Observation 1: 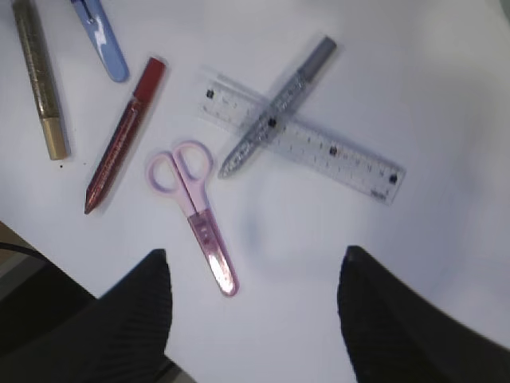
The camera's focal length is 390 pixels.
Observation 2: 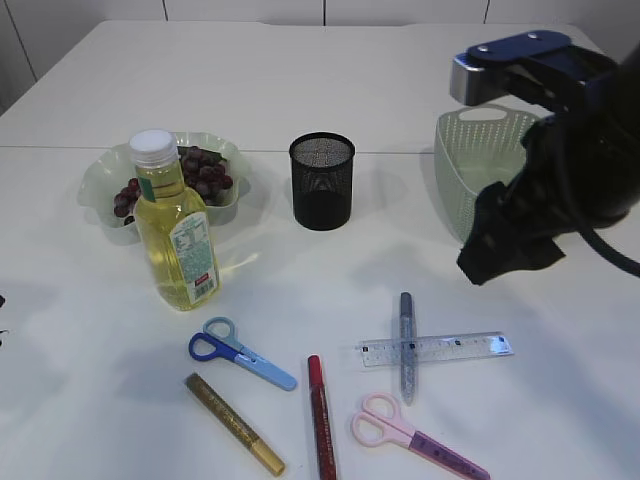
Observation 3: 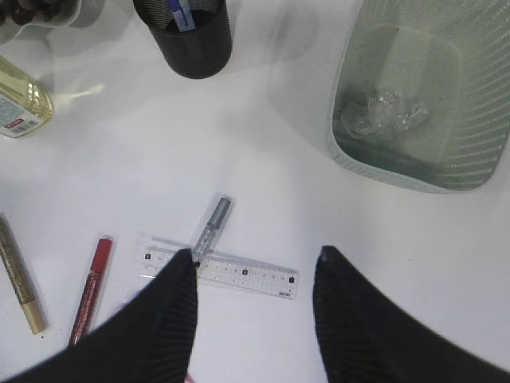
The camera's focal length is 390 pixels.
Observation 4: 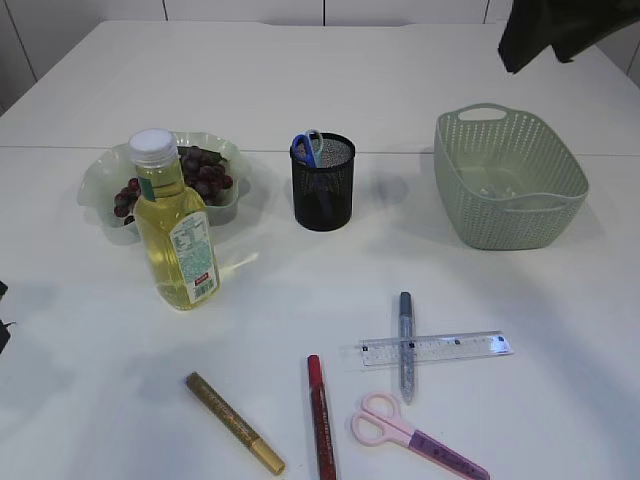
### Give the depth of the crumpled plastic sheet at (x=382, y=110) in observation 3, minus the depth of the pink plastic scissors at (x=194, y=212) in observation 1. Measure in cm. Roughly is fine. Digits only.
10

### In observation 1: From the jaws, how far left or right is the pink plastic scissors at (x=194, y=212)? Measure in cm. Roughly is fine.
left: 4

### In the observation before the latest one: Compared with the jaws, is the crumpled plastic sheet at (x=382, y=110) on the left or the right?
right

